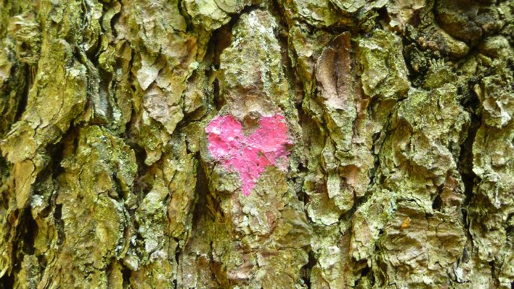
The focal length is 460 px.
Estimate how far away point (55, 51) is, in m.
0.33
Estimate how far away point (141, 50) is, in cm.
34.4
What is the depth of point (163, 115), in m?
0.34
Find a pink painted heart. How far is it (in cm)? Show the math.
Pixel: (248, 146)
Edges: (209, 144), (288, 149)
Apparent size = sqrt((288 - 209)**2 + (149 - 144)**2) = 79 px
True size ~ 5.8 cm
Distance = focal length * true size / apparent size = 460 * 5.8 / 79 = 33.8 cm
